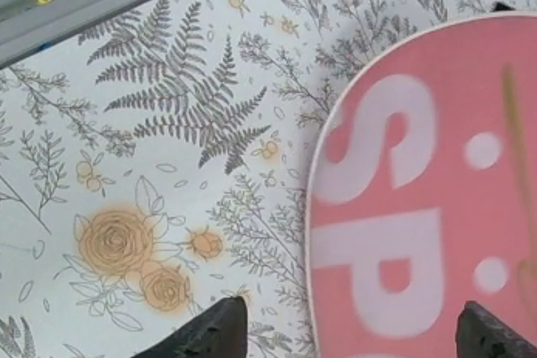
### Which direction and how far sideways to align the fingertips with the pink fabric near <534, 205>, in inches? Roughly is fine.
Right: 4 in

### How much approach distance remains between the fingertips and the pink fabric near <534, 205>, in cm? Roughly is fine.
15 cm

